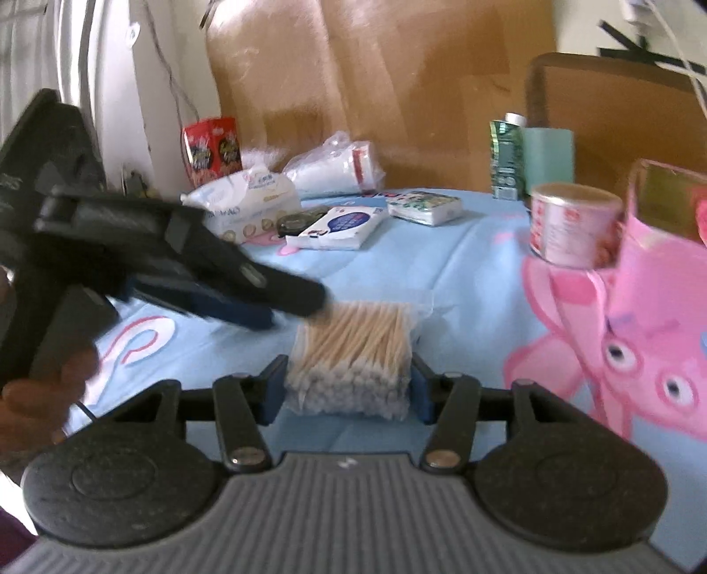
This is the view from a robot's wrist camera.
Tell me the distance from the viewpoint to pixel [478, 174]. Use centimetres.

49.1

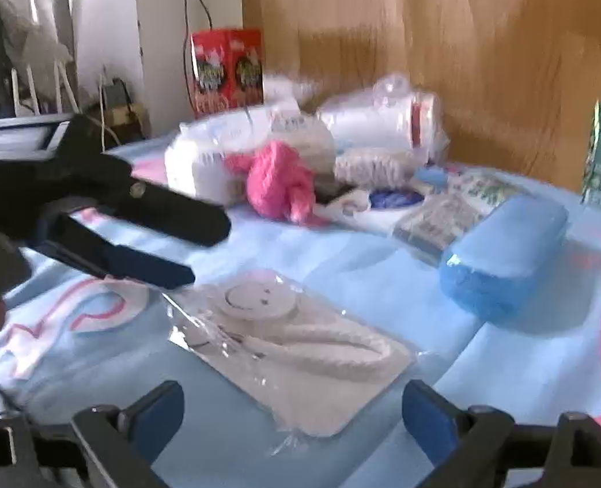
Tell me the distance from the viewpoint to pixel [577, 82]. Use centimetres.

40.8

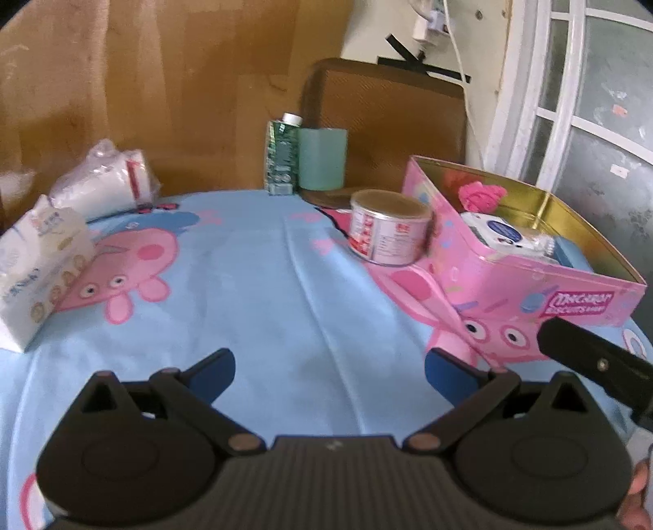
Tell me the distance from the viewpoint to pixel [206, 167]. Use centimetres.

45.3

